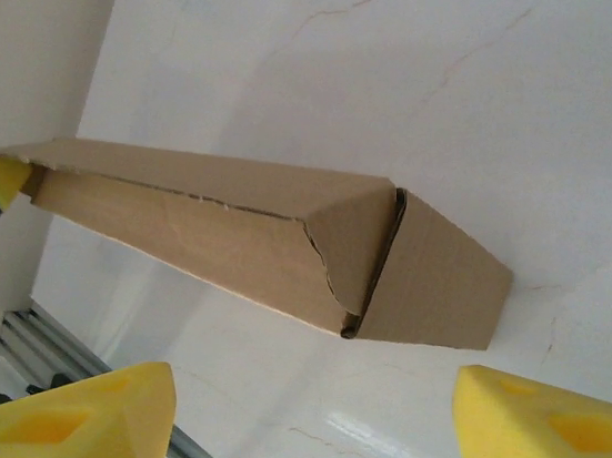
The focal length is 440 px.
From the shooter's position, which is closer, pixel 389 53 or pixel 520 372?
pixel 520 372

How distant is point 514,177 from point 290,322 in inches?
7.86

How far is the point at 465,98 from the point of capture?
300 mm

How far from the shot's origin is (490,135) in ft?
0.939

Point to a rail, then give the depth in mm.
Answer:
[33, 345], 623 mm

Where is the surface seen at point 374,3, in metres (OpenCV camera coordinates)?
(0.057, -0.187, 0.360)

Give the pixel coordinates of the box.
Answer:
(232, 245)

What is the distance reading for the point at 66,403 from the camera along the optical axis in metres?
0.068

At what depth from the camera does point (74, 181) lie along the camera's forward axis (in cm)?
26.8

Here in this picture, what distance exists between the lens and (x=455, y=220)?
0.954 ft

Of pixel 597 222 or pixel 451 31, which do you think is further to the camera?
pixel 451 31

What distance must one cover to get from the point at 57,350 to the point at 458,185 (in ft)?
1.846

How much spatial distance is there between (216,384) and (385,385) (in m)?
0.170

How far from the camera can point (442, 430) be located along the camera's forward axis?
0.274 meters

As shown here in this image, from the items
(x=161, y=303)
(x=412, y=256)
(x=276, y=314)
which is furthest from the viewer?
(x=161, y=303)

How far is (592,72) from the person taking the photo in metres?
0.256

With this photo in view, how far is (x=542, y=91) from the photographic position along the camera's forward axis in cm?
27.2

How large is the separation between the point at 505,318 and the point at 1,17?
748 mm

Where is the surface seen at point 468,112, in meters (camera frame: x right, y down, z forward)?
(0.111, -0.080, 0.298)
